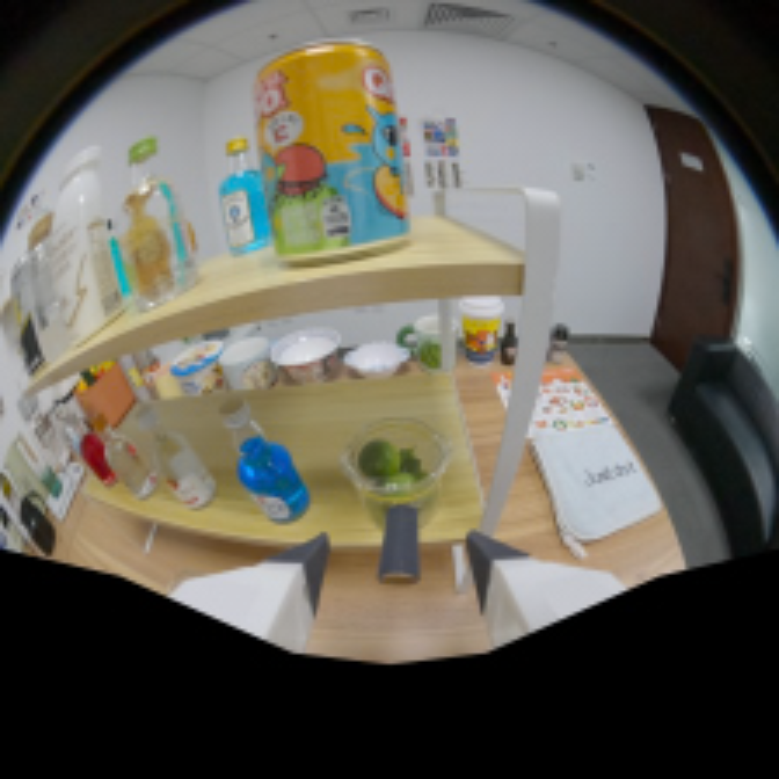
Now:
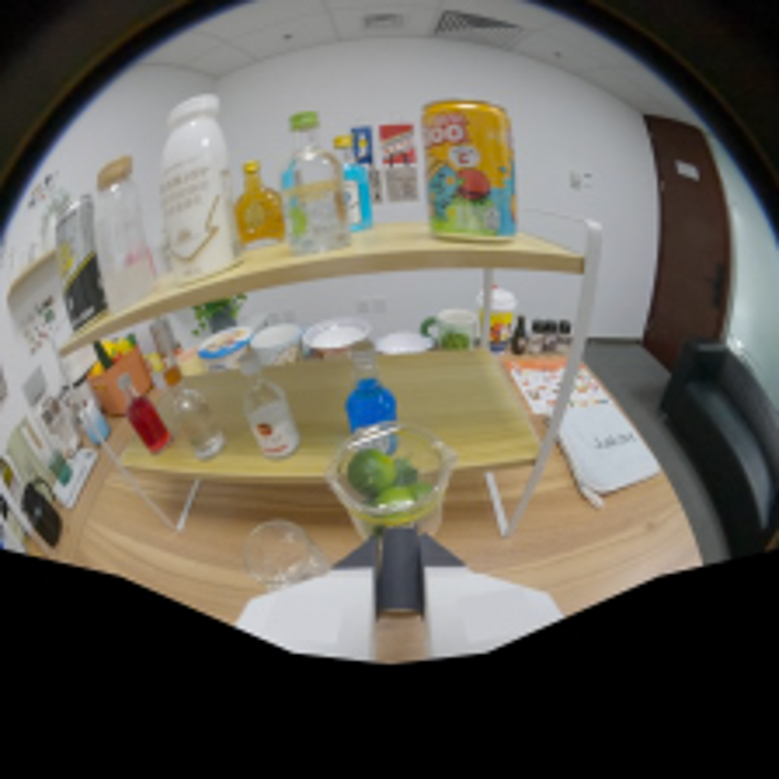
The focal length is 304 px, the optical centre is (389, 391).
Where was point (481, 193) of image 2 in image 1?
[312, 180]
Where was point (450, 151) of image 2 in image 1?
[266, 128]
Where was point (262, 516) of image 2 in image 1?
[216, 546]
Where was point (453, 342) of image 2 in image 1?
[431, 354]
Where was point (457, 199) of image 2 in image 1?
[281, 201]
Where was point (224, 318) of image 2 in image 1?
hidden
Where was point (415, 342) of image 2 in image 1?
[391, 353]
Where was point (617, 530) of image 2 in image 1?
hidden
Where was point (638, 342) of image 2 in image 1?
[646, 340]
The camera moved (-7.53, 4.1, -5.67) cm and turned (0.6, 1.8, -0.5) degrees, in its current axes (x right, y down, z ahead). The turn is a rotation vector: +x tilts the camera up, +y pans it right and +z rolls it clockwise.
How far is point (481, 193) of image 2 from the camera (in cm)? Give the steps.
Match in image 1: (312, 180)
Lens distortion: too large to triangulate
Depth by eye ≈ 13.2 cm
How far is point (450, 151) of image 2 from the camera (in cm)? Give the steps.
Match in image 1: (266, 128)
Lens distortion: too large to triangulate
Depth by eye ≈ 12.2 cm
